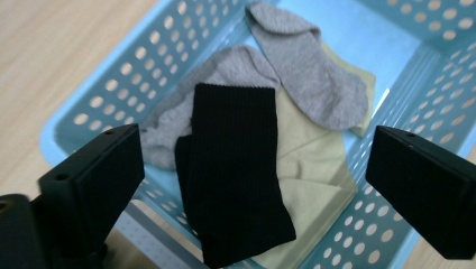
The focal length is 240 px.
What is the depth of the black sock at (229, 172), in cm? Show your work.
True size ≈ 8.0 cm
Opposite edges: (179, 180), (276, 166)
Size in the image = √((276 − 179)² + (180 − 166)²) = 98 px
Distance = focal length × true size / size in the image = 240 × 8.0 / 98 = 19.6 cm
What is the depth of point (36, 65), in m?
0.246
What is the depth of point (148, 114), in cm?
22.6
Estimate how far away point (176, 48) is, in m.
0.203
